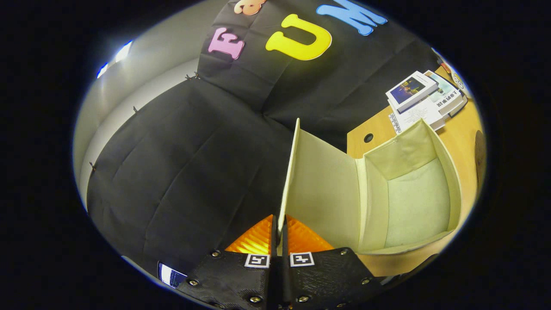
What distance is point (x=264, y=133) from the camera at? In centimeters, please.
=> Roughly 85.0 cm from the viewpoint.
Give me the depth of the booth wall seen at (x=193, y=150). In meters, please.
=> 0.616 m from the camera.
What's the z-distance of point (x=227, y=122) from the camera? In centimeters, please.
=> Somewhere near 76.8 cm.
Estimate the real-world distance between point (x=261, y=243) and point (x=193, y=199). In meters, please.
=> approx 0.593 m
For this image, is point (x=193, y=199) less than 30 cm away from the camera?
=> Nope
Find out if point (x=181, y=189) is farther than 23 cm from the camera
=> Yep
